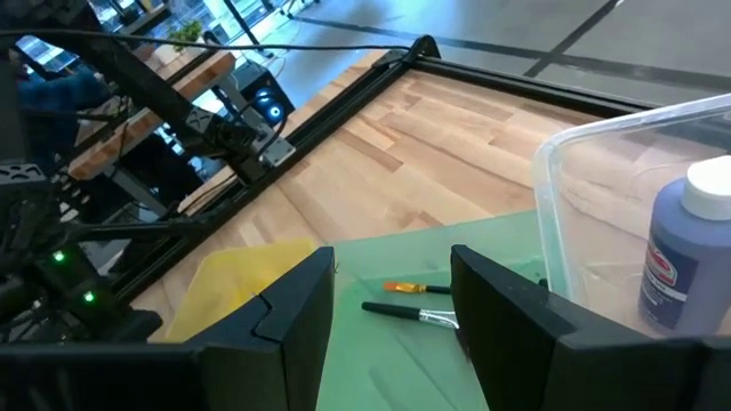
> If the image were flipped left-to-right, on which side of the blue-purple paint bottle at <687, 275> would the handle at <402, 312> be, right or left?
right
> If the blue-purple paint bottle at <687, 275> slid steadily leftward across the picture while the handle at <402, 312> stayed put, would their side-to-side gap shrink at first?
yes
